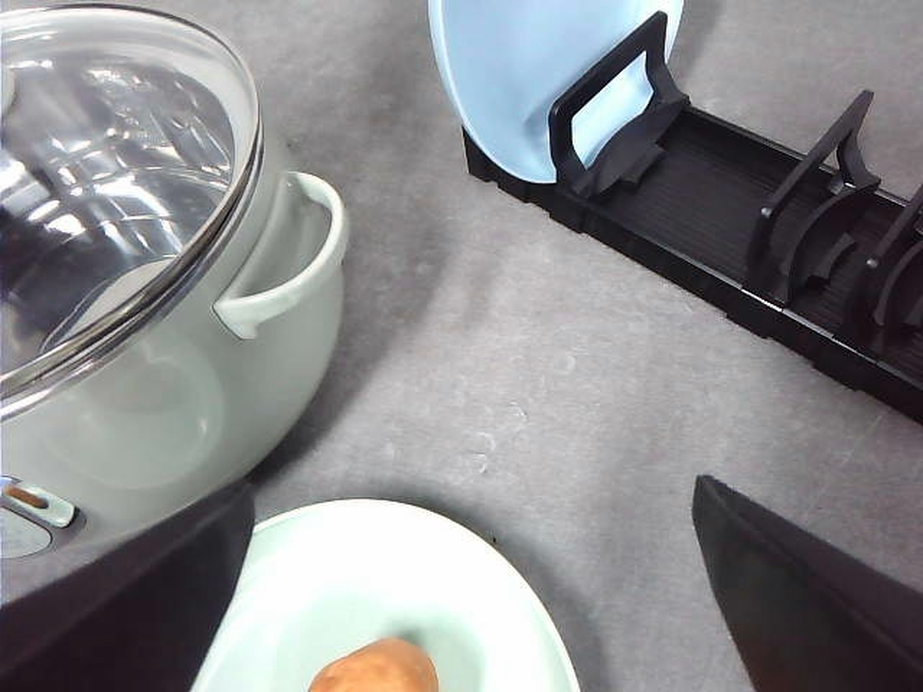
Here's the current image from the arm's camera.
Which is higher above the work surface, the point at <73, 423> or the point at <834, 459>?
point at <73, 423>
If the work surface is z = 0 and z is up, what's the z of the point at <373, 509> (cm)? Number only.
2.5
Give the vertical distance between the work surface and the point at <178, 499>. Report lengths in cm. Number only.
4.4
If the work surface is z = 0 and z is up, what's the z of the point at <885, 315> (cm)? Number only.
2.6
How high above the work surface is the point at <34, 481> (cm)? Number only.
9.8
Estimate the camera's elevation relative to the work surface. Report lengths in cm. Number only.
31.4
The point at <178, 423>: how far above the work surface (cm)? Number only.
8.6
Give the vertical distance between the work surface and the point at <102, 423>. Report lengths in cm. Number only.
10.9
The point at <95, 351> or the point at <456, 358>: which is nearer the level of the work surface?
point at <456, 358>
